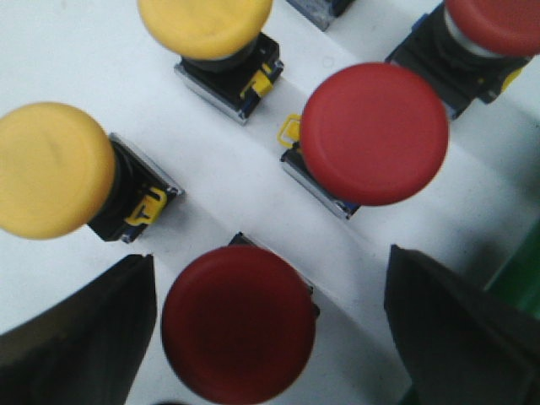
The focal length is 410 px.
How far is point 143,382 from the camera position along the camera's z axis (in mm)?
173

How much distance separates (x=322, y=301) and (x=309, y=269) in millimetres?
14

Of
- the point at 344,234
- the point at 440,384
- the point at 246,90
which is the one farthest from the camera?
the point at 344,234

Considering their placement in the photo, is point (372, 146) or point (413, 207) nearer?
point (372, 146)

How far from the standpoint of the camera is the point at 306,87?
18.6 centimetres

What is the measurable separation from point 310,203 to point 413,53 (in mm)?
72

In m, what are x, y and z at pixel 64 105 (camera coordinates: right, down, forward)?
(-0.057, -0.022, 0.116)

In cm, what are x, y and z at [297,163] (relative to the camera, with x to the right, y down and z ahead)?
(1.0, -0.7, 15.0)

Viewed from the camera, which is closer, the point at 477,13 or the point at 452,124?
the point at 477,13

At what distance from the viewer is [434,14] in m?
0.14

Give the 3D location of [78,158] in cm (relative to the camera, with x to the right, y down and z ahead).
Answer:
(-5.1, -0.7, 11.1)

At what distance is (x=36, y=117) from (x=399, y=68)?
0.10m

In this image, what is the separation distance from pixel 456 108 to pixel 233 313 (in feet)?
0.37

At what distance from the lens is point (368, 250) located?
176 mm

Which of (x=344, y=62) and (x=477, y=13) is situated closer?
(x=477, y=13)

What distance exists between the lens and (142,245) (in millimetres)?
180

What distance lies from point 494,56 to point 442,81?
0.03 metres

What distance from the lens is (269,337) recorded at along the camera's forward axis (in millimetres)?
100

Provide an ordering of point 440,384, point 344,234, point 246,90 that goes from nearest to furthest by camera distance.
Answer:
point 440,384, point 246,90, point 344,234

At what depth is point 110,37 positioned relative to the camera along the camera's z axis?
19.2cm

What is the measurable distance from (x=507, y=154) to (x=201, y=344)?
15.1 cm

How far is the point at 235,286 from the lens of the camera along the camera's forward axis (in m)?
0.10

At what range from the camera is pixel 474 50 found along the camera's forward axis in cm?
12.1
